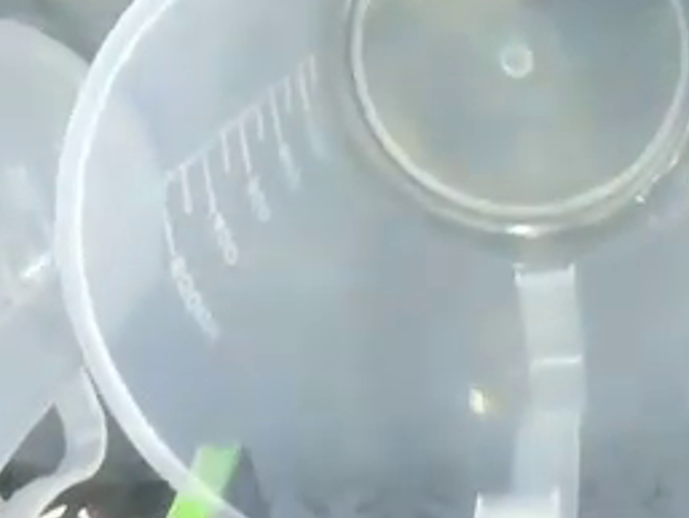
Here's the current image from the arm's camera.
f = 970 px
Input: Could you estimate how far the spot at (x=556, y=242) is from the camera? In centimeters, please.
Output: about 21.7 cm
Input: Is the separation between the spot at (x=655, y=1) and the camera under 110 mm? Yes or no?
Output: no
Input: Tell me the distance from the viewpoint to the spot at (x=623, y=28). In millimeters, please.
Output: about 200 mm
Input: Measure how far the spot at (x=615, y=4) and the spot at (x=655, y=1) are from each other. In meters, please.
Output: about 0.009 m
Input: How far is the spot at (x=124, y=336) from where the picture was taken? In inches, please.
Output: about 4.8 in
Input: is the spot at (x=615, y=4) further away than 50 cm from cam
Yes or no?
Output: no
